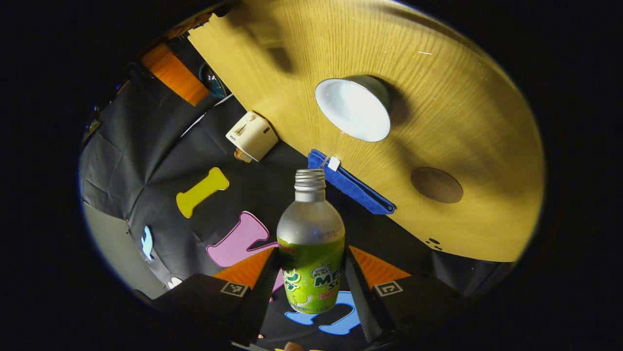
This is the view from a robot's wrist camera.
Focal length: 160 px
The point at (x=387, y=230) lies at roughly 490 mm from the camera.
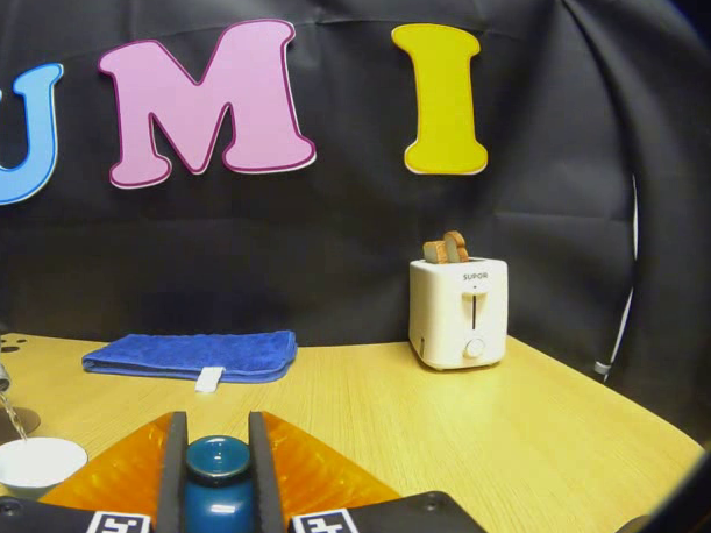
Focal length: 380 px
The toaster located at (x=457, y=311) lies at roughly 474 mm from the camera.
